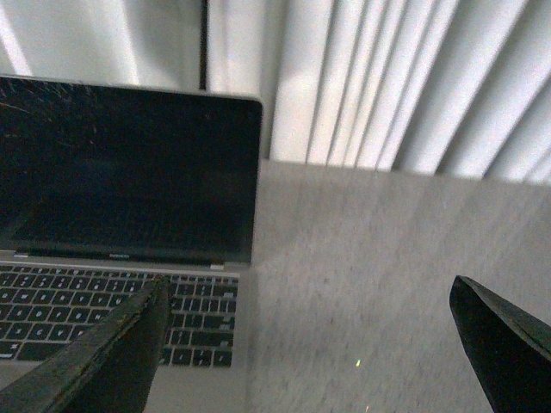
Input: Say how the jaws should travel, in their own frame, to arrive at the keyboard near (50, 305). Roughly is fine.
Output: left 24 centimeters, down 19 centimeters, forward 18 centimeters
